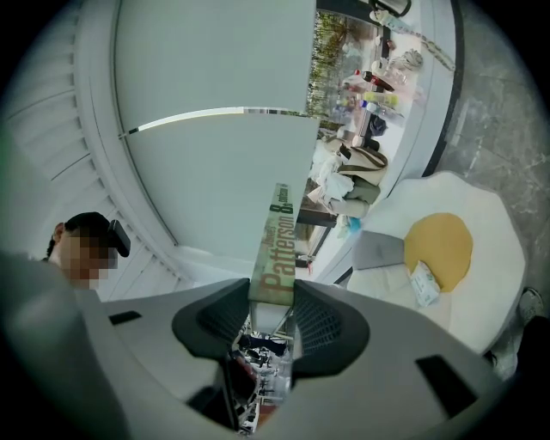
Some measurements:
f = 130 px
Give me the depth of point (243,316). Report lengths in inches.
Its depth is about 3.8 inches.

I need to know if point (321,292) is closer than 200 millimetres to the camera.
Yes.

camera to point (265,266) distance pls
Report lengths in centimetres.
Point (265,266) sits about 11.1 centimetres away.

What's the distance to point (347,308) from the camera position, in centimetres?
That's 5.5 centimetres.

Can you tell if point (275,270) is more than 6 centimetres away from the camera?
Yes.

